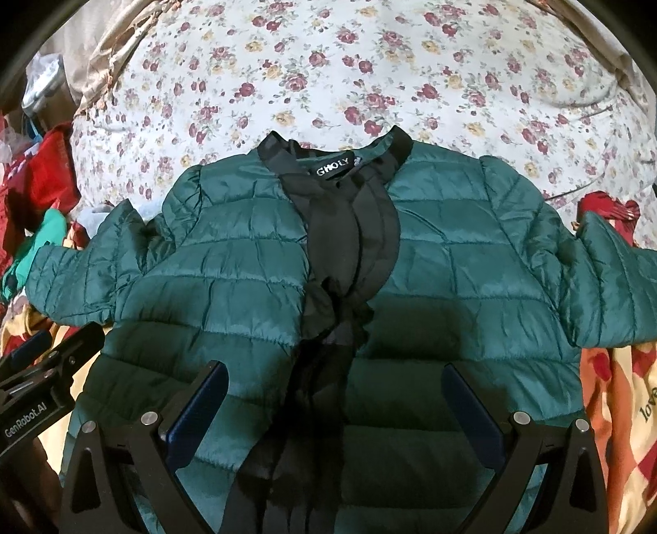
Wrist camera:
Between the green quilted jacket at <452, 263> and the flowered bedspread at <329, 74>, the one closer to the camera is the green quilted jacket.
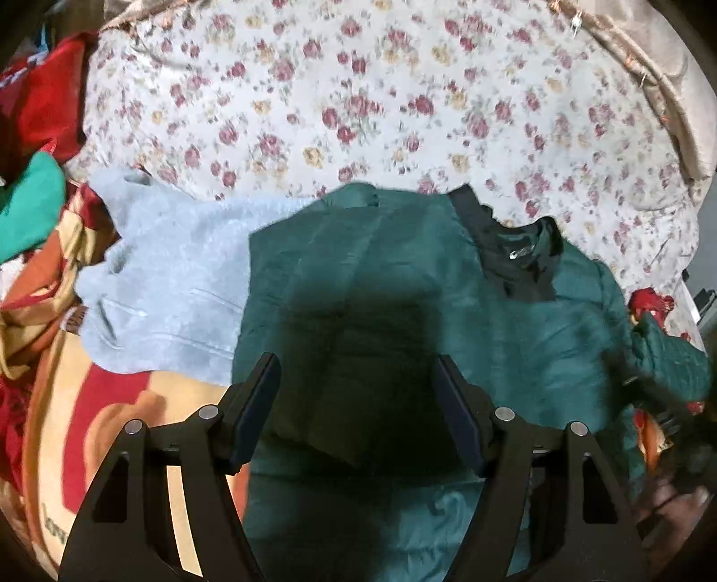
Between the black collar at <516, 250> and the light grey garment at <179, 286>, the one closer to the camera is the light grey garment.
